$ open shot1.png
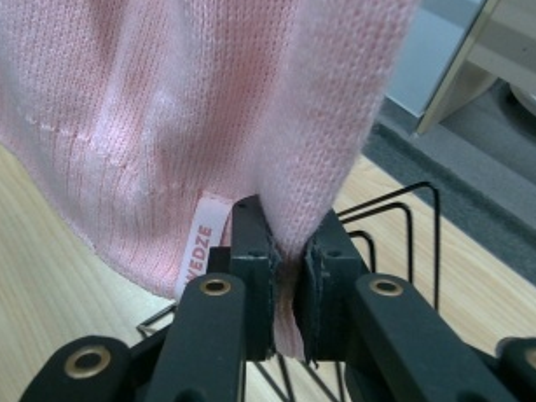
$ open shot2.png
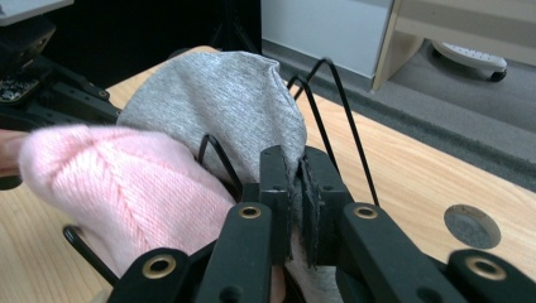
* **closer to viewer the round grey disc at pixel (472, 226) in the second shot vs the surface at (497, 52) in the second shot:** round grey disc at pixel (472, 226) in the second shot
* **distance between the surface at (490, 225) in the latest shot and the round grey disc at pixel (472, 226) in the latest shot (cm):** 1.7
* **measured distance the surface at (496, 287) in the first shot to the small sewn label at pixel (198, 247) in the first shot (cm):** 36.4
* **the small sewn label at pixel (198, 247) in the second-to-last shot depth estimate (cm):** 14.3
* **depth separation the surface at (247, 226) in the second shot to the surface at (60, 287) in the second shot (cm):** 19.3
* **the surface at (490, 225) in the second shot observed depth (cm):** 27.8
